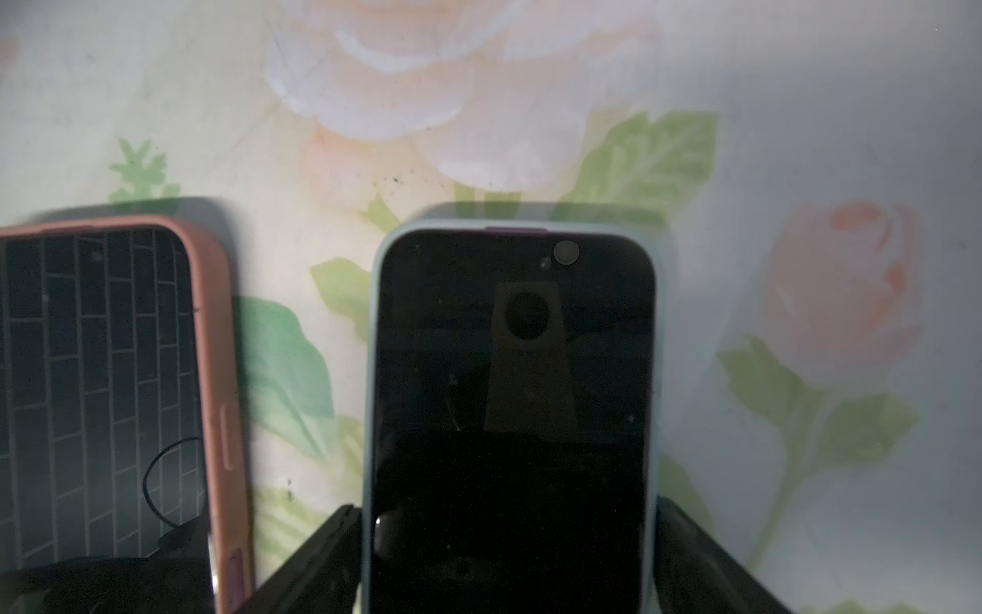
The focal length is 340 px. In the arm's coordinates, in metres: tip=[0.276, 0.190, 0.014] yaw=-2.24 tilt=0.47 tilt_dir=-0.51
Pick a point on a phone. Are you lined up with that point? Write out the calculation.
Phone: pixel (509, 512)
Spot straight below the gripper: (497, 515)
Error right in the image ~ 0.003 m
Error up in the image ~ 0.005 m
Image right, in the arm's axes = (cos(yaw), sin(yaw)) = (cos(-2.24), sin(-2.24)) = (-0.620, -0.784)
Image up, in the arm's axes = (-sin(yaw), cos(yaw)) = (0.784, -0.620)
Move = error right * image right + error up * image up = 0.003 * (-0.620, -0.784) + 0.005 * (0.784, -0.620) = (0.002, -0.005) m
Goal = tip + move = (0.276, 0.190) + (0.002, -0.005) = (0.278, 0.185) m
Length of the move = sqrt(0.002**2 + (-0.005)**2) = 0.005 m
Lined up (within 0.02 m)? 0.005 < 0.02, so yes
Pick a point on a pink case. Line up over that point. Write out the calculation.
Pink case: pixel (206, 254)
Spot straight below the gripper: (497, 515)
Error right in the image ~ -0.081 m
Error up in the image ~ 0.066 m
Image right, in the arm's axes = (cos(yaw), sin(yaw)) = (cos(-2.24), sin(-2.24)) = (-0.620, -0.784)
Image up, in the arm's axes = (-sin(yaw), cos(yaw)) = (0.784, -0.620)
Move = error right * image right + error up * image up = -0.081 * (-0.620, -0.784) + 0.066 * (0.784, -0.620) = (0.102, 0.023) m
Goal = tip + move = (0.276, 0.190) + (0.102, 0.023) = (0.378, 0.213) m
Length of the move = sqrt(0.102**2 + 0.023**2) = 0.105 m
Lined up before moving (within 0.02 m)? 0.105 >= 0.02, so no
